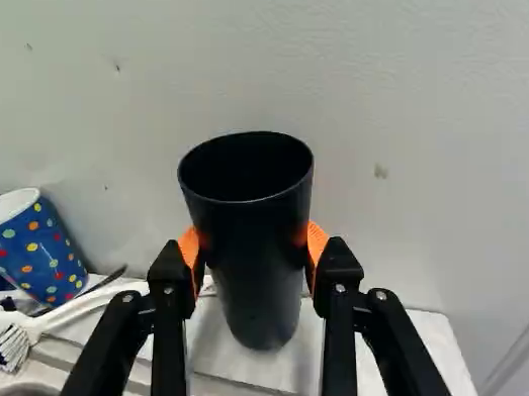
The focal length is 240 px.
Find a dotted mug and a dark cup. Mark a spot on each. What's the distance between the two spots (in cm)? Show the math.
Dotted mug: pixel (14, 231), depth ≈ 25.6 cm
Dark cup: pixel (246, 182), depth ≈ 18.5 cm
Difference across the image ≈ 25.7 cm
Depth difference = 25.6 − 18.5 = 7.1 cm
Total distance = √(difference across the image² + depth difference²) = √(25.7² + 7.1²) = 26.7 cm
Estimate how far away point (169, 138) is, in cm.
21.4
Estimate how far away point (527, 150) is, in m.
0.151
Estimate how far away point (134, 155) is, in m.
0.234
